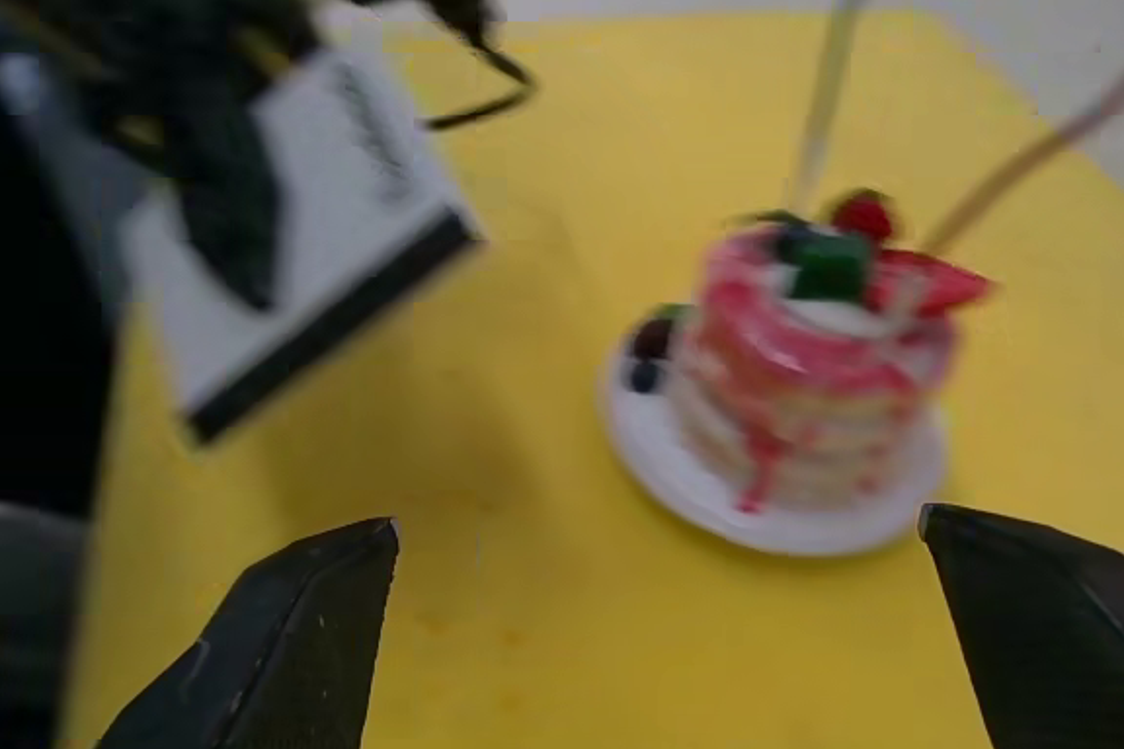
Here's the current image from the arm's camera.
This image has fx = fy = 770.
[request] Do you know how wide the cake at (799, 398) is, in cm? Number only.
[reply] 8.2
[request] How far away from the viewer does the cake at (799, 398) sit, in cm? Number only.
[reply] 21.7
